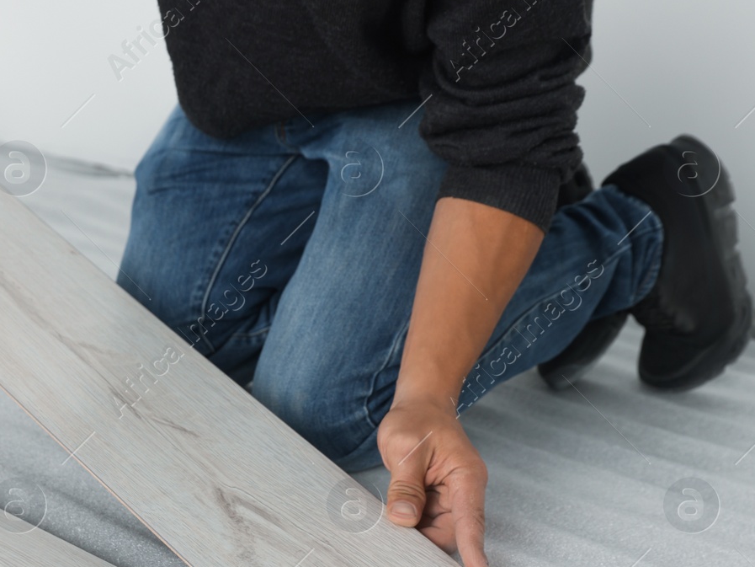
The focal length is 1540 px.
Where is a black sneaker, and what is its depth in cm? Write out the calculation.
Pixel: (689, 267)
Edge pixels: (678, 137), (698, 382)
Apparent size = √((698 - 678)² + (382 - 137)²) = 246 px
Physical size ≈ 25.4 cm
Depth = focal length · physical size / apparent size = 1540 · 25.4 / 246 = 159.0 cm
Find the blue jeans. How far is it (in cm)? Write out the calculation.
Pixel: (348, 265)
Edge pixels: (130, 241), (642, 294)
Apparent size = √((642 - 130)² + (294 - 241)²) = 515 px
Physical size ≈ 50.2 cm
Depth = focal length · physical size / apparent size = 1540 · 50.2 / 515 = 150.1 cm
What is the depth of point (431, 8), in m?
1.31
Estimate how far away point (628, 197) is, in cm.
159.4
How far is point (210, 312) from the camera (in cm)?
159.9
